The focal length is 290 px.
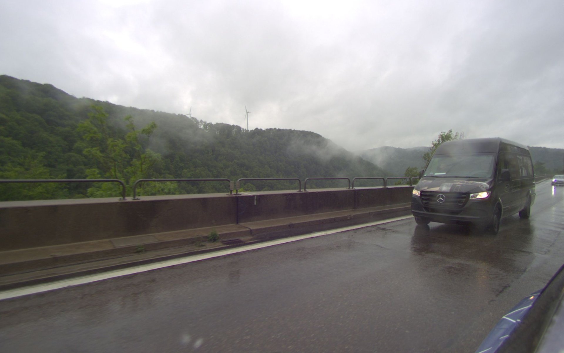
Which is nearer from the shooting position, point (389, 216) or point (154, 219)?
point (154, 219)

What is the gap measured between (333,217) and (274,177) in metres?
2.19

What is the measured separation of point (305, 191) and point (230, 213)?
266 cm

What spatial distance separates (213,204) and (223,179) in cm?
68

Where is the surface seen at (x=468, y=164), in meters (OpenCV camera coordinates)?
(5.97, -0.25, 9.14)

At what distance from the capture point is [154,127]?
10309 mm

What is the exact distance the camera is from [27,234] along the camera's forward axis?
15.9 ft

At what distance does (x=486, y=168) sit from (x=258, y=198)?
6658 millimetres

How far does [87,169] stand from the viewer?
1065 cm

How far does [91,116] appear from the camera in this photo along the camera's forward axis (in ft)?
32.8

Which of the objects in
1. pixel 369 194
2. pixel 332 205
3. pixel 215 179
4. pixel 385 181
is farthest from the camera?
pixel 385 181

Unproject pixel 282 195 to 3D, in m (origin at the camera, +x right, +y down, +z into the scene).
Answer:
(0.13, 0.61, 8.36)

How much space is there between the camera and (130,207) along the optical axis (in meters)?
5.82

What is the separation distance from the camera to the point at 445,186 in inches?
299

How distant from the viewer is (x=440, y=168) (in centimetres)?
920

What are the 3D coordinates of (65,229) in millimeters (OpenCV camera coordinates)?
(-3748, 948, 5149)

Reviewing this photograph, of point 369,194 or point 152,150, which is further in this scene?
point 369,194

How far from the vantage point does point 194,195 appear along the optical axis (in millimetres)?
6983

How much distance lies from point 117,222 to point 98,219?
33cm

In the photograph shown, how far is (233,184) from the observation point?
7.48 metres

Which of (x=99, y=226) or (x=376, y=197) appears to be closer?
(x=99, y=226)

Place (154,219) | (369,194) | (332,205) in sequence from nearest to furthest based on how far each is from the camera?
(154,219) < (332,205) < (369,194)

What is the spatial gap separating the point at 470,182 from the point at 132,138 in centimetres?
1144
